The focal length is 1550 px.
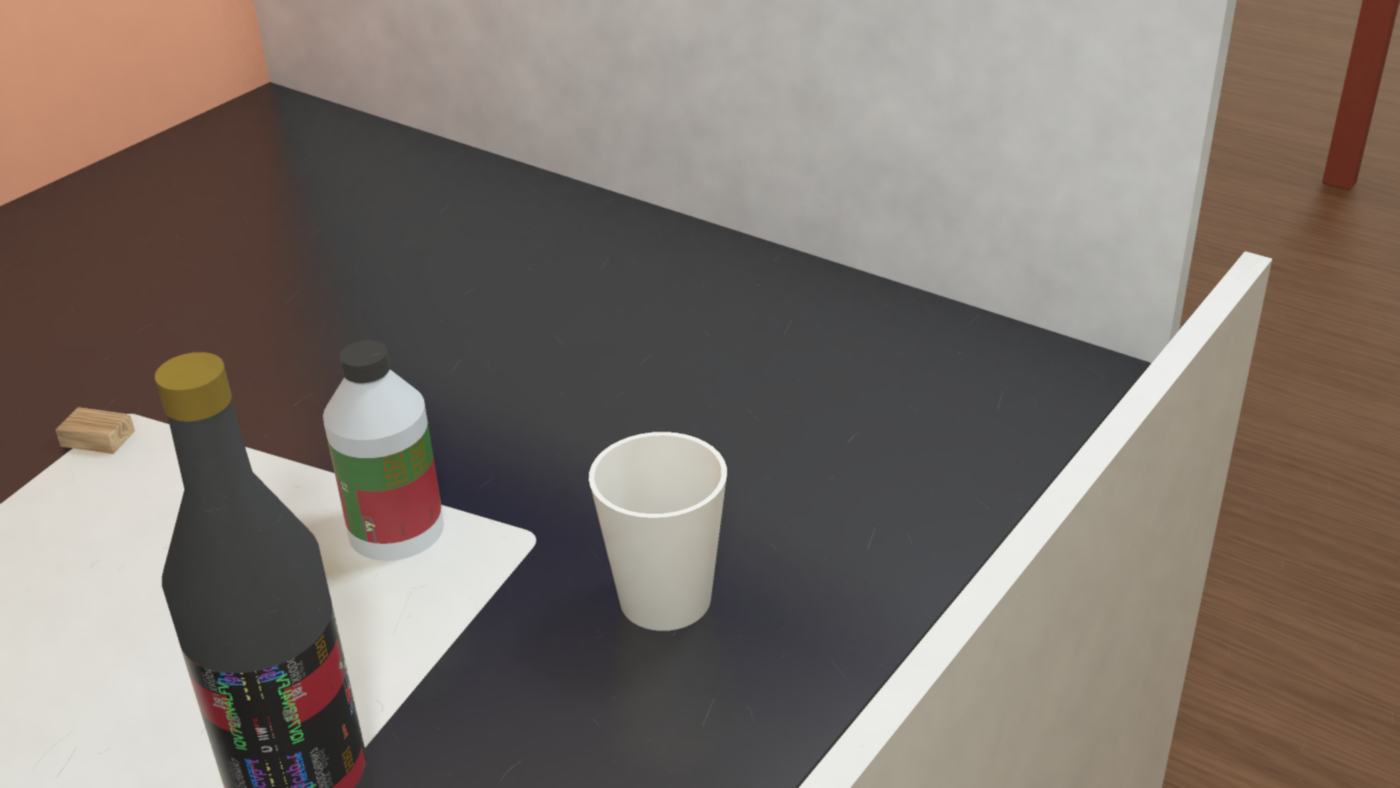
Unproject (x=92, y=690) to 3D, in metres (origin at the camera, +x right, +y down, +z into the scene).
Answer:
(-0.373, 0.182, 0.951)

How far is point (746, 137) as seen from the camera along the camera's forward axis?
4.385 ft

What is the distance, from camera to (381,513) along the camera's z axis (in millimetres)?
1018

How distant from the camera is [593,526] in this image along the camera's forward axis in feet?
3.494

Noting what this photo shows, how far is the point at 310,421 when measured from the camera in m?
1.176

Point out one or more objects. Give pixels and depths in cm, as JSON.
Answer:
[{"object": "bottle", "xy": [252, 605], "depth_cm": 73.0}, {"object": "block", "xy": [95, 430], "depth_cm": 114.5}]

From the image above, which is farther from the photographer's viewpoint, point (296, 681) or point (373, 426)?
point (373, 426)

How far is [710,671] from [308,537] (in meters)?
0.291

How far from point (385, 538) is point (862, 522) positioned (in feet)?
1.054

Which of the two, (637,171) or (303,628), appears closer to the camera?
(303,628)

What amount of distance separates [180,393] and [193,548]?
0.084 meters

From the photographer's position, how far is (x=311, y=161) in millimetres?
1538

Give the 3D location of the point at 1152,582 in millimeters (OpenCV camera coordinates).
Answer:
(333, 139, 1140)

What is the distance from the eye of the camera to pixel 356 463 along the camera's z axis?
996mm

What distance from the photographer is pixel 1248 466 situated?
254.9 cm

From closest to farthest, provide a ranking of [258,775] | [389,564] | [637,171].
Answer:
[258,775], [389,564], [637,171]

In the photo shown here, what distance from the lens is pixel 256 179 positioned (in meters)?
1.510

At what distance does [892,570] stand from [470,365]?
40.0 centimetres
